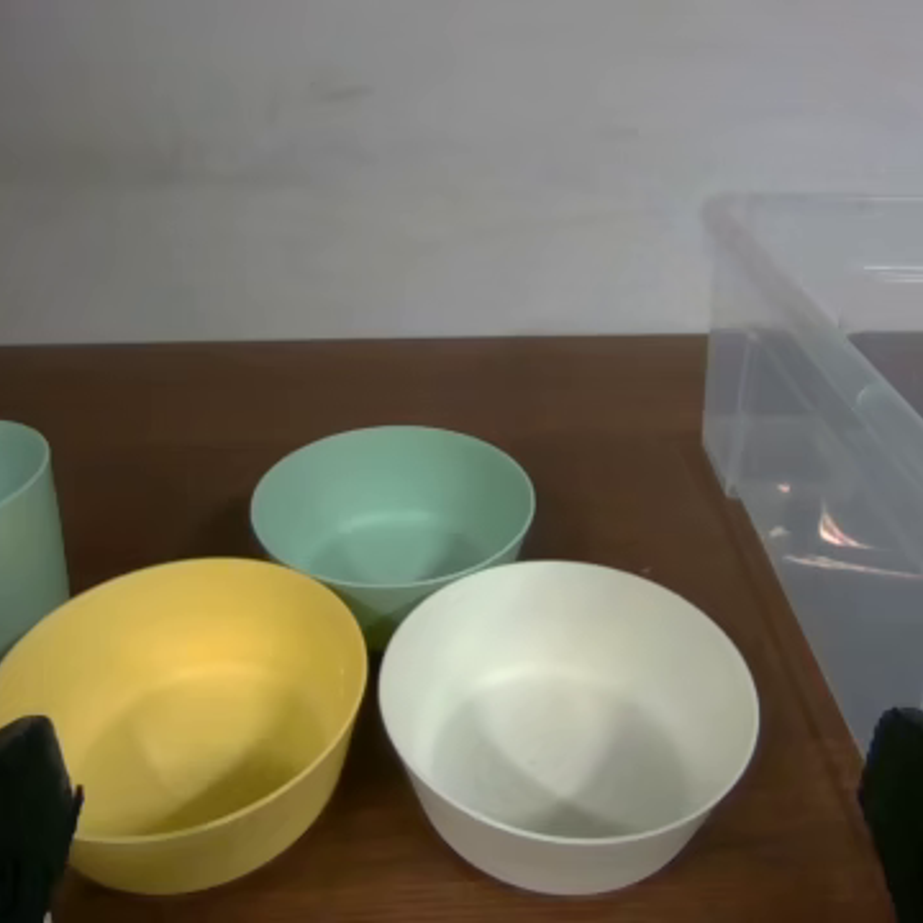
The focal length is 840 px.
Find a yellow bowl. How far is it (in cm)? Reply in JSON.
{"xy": [193, 667], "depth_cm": 32.2}
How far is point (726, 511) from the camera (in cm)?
43.4
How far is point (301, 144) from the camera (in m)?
0.55
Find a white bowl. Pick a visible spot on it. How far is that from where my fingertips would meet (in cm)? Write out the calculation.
Where the fingertips would meet: at (468, 758), depth ≈ 9.5 cm
White bowl: at (567, 696), depth ≈ 31.8 cm
Ahead = object depth − fingertip depth = 31.8 − 9.5 = 22.3 cm
Right of the fingertips ≈ 3.6 cm
Down from the fingertips ≈ 5.5 cm
Distance = √(ahead² + right² + down²) = √(22.3² + 3.6² + 5.5²) = 23.2 cm
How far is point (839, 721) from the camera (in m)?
0.32
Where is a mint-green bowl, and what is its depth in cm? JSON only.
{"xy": [390, 508], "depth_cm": 41.6}
